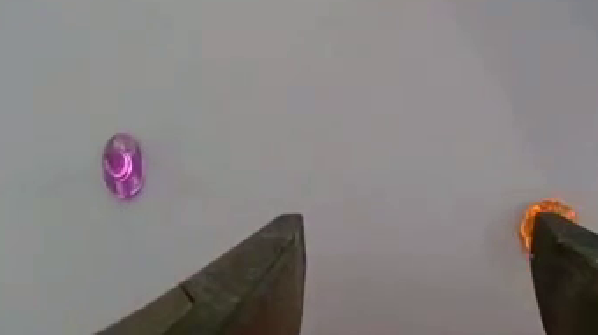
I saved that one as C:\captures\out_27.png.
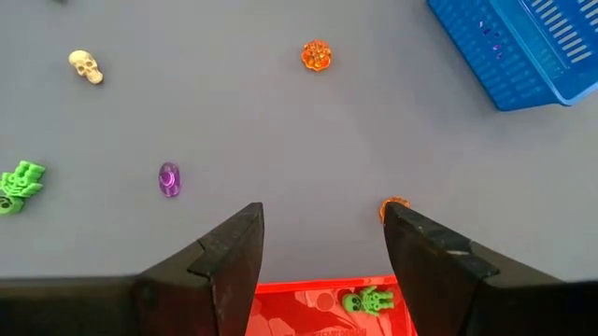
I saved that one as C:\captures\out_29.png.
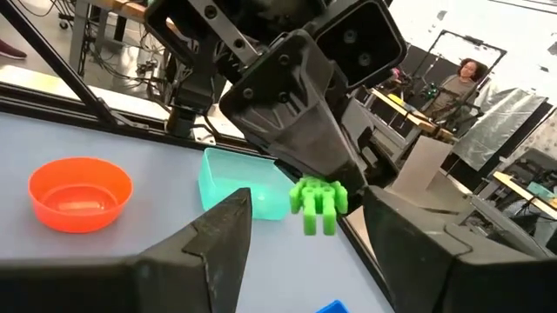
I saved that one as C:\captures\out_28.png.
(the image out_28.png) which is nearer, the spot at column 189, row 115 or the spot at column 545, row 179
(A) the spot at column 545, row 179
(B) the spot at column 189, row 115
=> B
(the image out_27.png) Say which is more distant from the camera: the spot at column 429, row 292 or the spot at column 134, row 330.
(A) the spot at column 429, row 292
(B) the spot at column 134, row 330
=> A
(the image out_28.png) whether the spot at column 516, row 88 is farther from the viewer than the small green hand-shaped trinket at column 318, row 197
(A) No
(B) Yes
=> B
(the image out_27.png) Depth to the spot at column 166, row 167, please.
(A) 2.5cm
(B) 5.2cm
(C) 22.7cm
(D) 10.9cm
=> C
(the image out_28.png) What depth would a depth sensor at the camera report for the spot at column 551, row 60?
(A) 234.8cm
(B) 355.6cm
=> A
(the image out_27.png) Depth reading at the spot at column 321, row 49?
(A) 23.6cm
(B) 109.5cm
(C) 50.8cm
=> A
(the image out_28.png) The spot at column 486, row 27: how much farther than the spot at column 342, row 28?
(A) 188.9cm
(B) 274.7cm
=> B
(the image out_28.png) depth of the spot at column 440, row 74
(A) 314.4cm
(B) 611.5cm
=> A
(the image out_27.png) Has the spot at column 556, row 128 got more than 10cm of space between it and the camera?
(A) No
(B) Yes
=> B
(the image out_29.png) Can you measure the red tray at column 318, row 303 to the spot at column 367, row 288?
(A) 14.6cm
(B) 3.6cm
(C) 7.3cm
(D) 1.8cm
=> B
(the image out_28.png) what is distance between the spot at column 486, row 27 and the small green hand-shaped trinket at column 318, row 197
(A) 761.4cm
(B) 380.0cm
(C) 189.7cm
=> B
